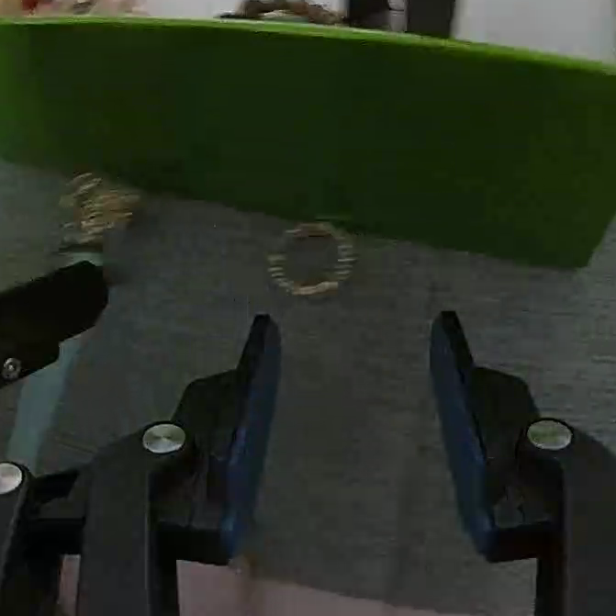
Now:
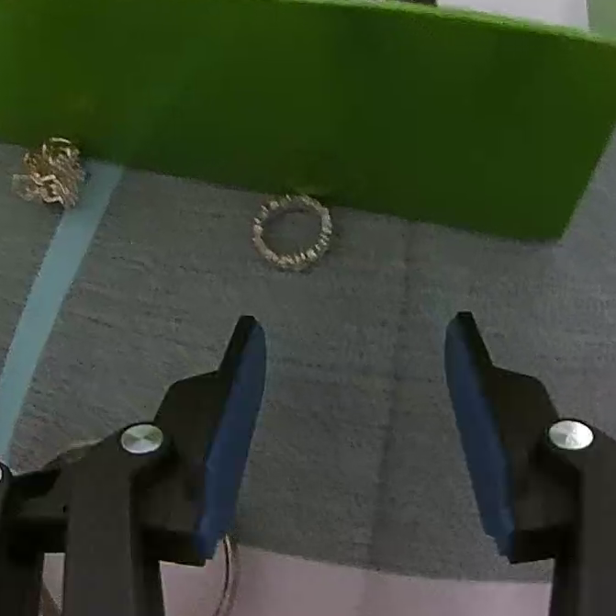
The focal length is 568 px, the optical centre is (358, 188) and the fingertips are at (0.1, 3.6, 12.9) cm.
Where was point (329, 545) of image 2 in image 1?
[348, 577]
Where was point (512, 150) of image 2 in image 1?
[542, 180]
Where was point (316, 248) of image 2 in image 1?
[337, 276]
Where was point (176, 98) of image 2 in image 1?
[194, 126]
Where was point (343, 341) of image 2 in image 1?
[364, 372]
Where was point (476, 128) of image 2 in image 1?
[504, 159]
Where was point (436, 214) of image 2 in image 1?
[460, 241]
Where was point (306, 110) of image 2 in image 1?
[325, 140]
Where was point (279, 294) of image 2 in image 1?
[301, 322]
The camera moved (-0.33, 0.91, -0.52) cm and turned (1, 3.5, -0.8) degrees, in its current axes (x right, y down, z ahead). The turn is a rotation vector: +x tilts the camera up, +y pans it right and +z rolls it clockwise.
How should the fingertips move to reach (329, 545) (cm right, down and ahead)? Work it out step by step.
In image 1: (348, 577)
Lens distortion: too large to triangulate
Estimated depth ~ 11.1 cm
Right of the camera ~ -0.7 cm
Down from the camera ~ 8.2 cm
Offset = (right, down, depth) - fingertips = (-0.7, 8.2, 11.1) - (0.1, 3.6, 12.9) = (-0.8, 4.6, -1.8) cm
Is that point where the fingertips would close? no
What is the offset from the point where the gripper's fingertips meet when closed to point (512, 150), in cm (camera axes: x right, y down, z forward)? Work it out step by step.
In image 1: (542, 180)
Lens distortion: small
With the camera's turn undone = (542, 180) rotated by (-1, -3.5, 0.8) degrees = (504, 192)
Disparity in y = 192 - 150 = 42 px
Pixels from centre = 192 - 188 = 4 px
Depth = (focal length * move down - pixels from centre * move ahead) / disparity = (568 * 0.91 - 4 * (-0.52)) / 42 = (516.88 - (-2.08)) / 42 = 518.96 / 42 = 12.4 cm
Right of the camera ~ 3.5 cm
Down from the camera ~ -0.9 cm
Offset = (right, down, depth) - fingertips = (3.5, -0.9, 12.4) - (0.1, 3.6, 12.9) = (3.4, -4.5, -0.5) cm
Is that point where the fingertips would close? no
